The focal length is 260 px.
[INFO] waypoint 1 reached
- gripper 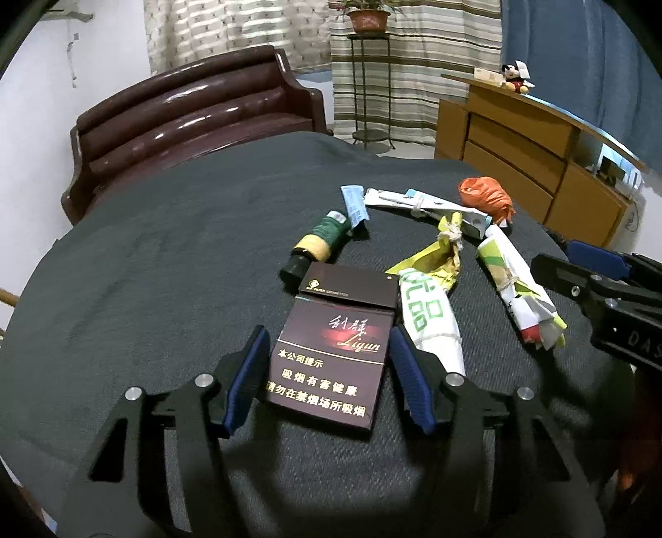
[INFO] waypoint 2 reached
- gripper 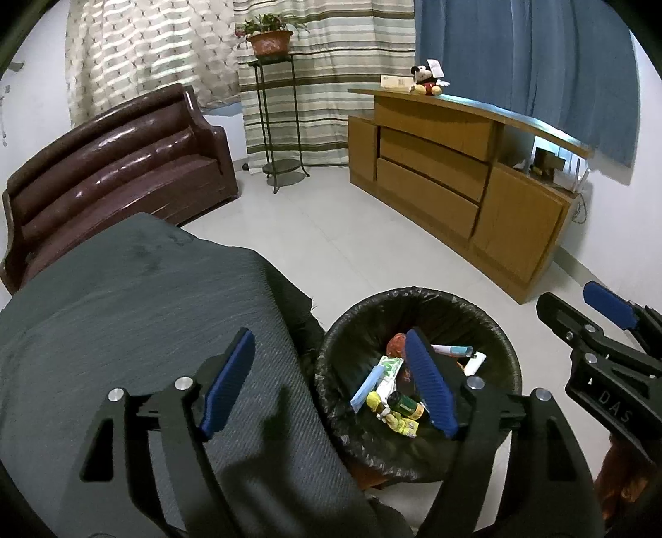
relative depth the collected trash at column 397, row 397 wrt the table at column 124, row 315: 0.097m.
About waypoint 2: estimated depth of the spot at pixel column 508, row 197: 0.724m.
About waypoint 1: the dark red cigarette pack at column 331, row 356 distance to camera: 0.117m.
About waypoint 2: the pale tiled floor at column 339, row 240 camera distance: 1.214m.
